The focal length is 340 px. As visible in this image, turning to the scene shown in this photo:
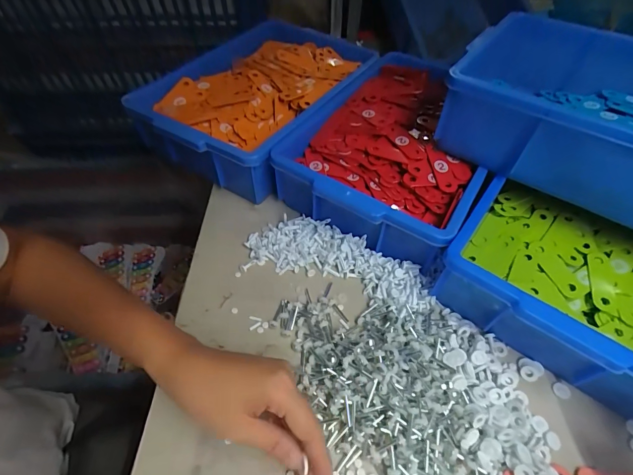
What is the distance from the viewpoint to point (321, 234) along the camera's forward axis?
17.29 inches

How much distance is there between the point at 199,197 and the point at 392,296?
2.585 ft

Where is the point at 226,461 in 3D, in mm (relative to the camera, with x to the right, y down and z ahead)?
(-82, 202, 303)

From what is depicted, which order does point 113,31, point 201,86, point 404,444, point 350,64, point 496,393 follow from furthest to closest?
1. point 113,31
2. point 350,64
3. point 201,86
4. point 496,393
5. point 404,444

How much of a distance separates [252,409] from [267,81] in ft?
1.534

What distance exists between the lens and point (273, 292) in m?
0.412

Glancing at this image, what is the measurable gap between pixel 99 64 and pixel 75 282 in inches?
30.28

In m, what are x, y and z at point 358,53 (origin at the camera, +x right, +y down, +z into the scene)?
(0.075, -0.329, 0.598)

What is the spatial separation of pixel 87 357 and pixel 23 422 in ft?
2.420

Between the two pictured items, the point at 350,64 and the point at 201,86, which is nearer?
the point at 201,86

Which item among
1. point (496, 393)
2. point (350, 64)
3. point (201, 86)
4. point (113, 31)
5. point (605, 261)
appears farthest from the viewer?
point (113, 31)

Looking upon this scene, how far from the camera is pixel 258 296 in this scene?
409 millimetres

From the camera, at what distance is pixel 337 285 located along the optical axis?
0.417 meters

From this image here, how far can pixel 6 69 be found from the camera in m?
0.858

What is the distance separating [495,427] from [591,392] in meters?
0.114

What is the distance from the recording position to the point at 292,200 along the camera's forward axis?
1.560 ft

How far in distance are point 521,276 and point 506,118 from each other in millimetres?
174

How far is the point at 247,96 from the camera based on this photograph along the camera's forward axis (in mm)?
513

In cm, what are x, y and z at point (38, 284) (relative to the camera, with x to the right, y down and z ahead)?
(-26.6, 4.5, 32.0)

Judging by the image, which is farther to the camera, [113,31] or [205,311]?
[113,31]

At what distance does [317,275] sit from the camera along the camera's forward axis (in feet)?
1.391

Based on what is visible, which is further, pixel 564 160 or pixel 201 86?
pixel 201 86

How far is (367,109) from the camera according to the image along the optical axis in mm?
493
